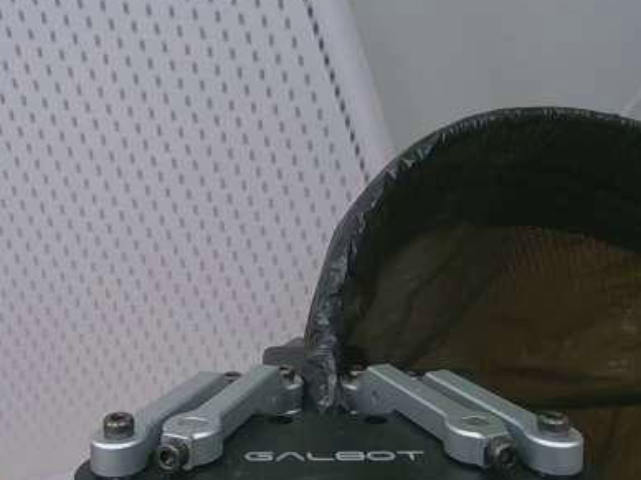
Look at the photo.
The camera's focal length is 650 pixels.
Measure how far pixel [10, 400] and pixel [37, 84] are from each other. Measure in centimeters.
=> 36.3
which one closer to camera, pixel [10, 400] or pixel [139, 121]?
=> pixel [139, 121]
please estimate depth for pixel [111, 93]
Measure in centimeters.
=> 53.9
